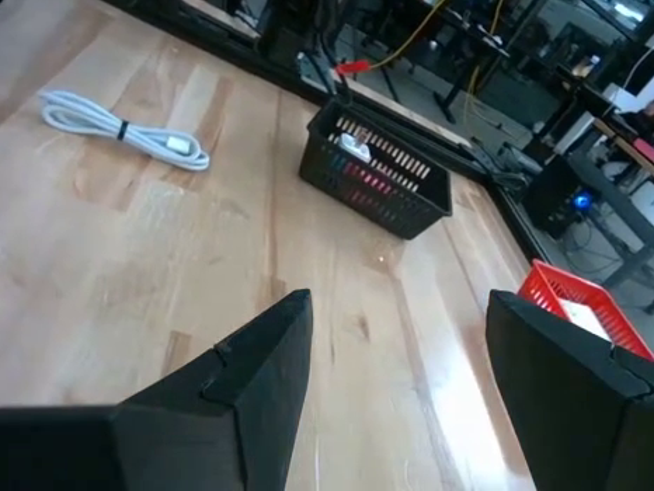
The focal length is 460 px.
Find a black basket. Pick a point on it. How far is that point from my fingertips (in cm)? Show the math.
Where the fingertips would meet: pixel (410, 314), depth ≈ 10.9 cm
Black basket: pixel (393, 188), depth ≈ 42.0 cm
Forward = object depth − fingertip depth = 42.0 − 10.9 = 31.1 cm
Right of the fingertips ≈ 1.5 cm
Down from the fingertips ≈ -6.2 cm
Total distance = √(forward² + right² + down²) = √(31.1² + 1.5² + (-6.2)²) = 31.7 cm
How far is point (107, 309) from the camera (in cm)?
23.5
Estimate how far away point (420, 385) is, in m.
0.316
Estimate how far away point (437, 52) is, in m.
4.450
